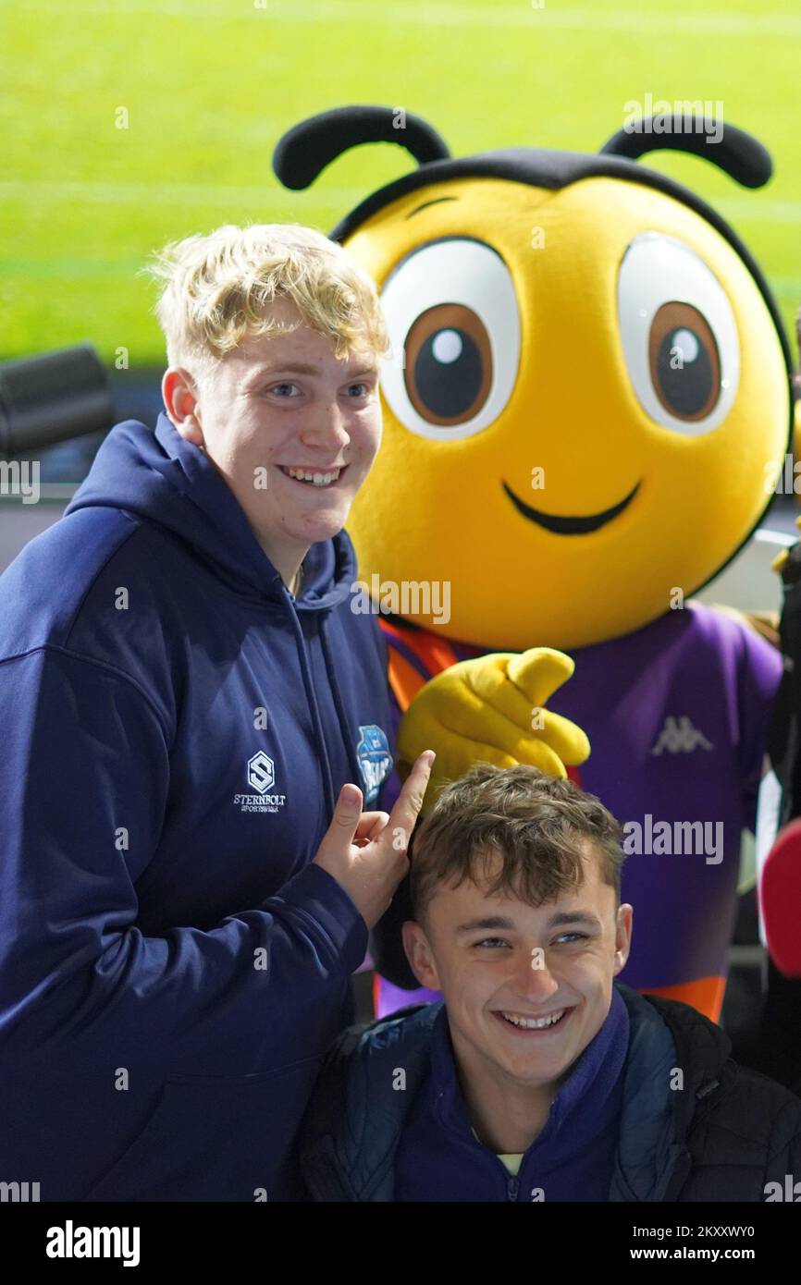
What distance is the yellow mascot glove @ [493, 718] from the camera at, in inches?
I'd estimate 103.1 inches.
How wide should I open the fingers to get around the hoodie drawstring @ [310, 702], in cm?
Just about 0.9 centimeters.
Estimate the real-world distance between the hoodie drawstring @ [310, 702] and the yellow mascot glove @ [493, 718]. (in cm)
It's about 25.7 centimeters.
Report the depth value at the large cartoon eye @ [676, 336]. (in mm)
About 2809 millimeters.
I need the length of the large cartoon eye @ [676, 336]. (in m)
around 0.259 meters
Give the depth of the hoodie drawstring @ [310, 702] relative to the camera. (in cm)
It's 246.9 centimeters away.
